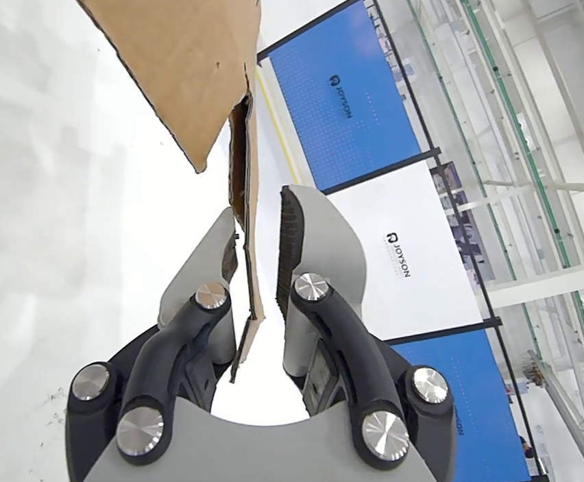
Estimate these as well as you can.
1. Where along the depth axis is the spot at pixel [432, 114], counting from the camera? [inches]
approx. 170.0 in
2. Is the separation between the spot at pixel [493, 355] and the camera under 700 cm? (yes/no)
yes
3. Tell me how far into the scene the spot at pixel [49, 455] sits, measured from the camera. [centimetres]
approx. 20.1 cm
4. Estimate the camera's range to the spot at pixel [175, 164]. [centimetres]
approx. 38.3 cm
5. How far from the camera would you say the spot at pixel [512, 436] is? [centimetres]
approx. 288.4 cm
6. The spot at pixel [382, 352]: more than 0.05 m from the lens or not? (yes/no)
yes
